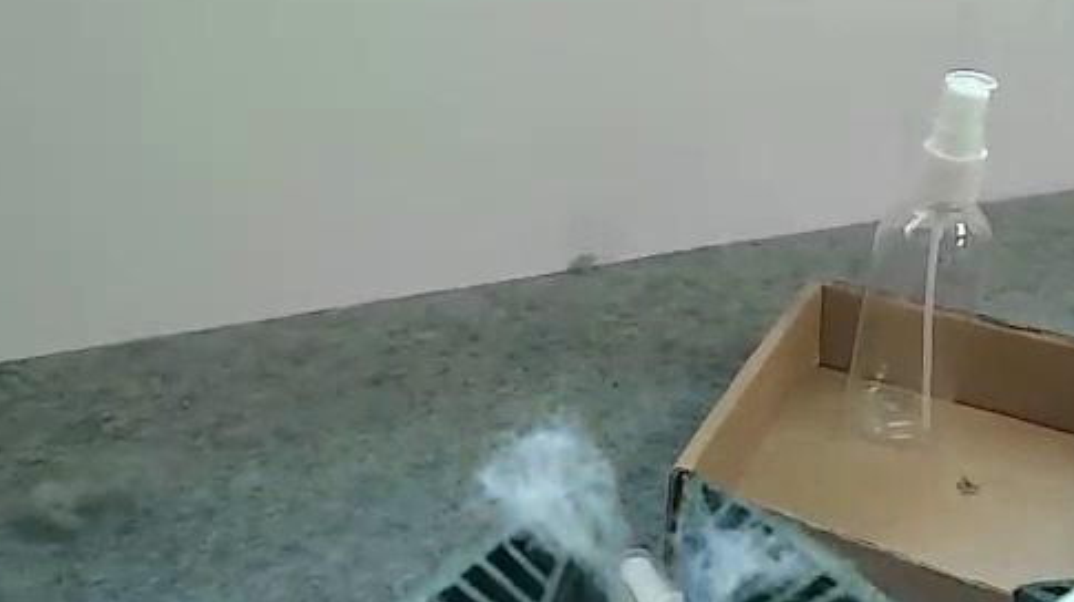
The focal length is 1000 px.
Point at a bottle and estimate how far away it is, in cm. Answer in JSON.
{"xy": [931, 257], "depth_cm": 36.5}
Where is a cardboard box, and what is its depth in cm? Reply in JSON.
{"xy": [1072, 445], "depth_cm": 40.0}
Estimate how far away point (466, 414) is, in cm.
40.6
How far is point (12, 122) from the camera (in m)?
0.379
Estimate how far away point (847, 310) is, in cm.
42.5
